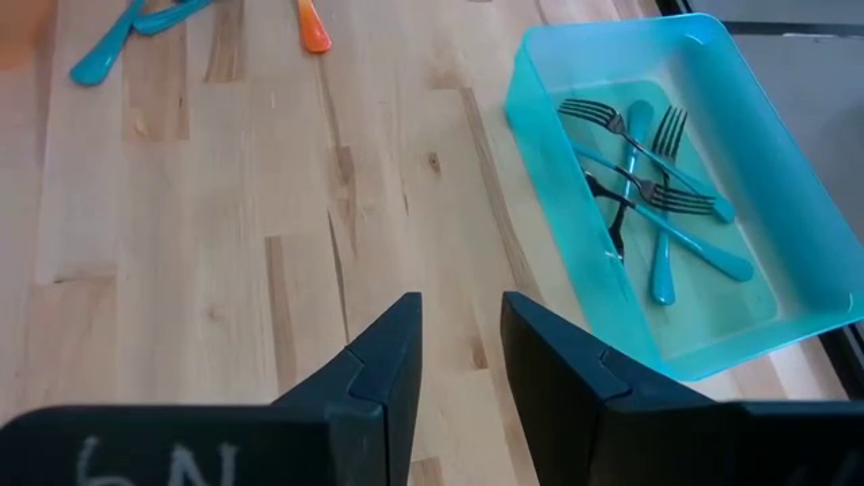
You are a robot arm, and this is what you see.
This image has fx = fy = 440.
[request] How much farther forward along the gripper's axis is the teal tray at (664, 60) than the fingertips?
[reply] approx. 13.0 in
[request] In the wrist camera image, what side-to-side and up-down translation aligns the tool tip with the teal tray?
[reply] right by 8.0 in and up by 2.8 in
